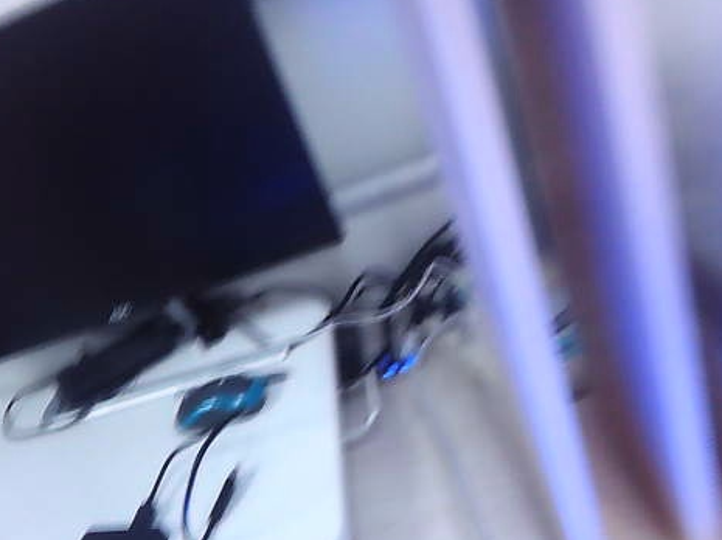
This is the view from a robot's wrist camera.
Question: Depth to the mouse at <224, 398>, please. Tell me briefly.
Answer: The camera is 0.675 m from the mouse at <224, 398>.

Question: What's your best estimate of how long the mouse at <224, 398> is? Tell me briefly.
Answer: 0.115 m end to end.

